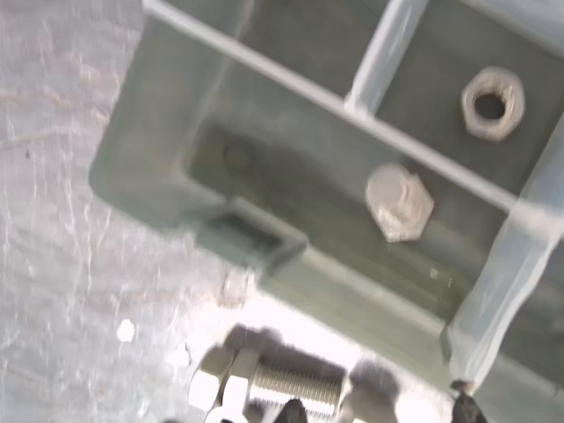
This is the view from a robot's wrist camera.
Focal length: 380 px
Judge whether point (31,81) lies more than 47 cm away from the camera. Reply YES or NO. NO
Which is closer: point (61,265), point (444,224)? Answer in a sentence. In this photo, of point (61,265) and point (444,224), the one closer to the camera is point (444,224).
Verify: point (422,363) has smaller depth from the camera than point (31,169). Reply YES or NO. YES
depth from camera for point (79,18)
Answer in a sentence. The z-distance from the camera to point (79,18) is 21.1 cm.
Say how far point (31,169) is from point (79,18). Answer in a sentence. In the real scene, point (31,169) and point (79,18) are separated by 7.4 cm, point to point.
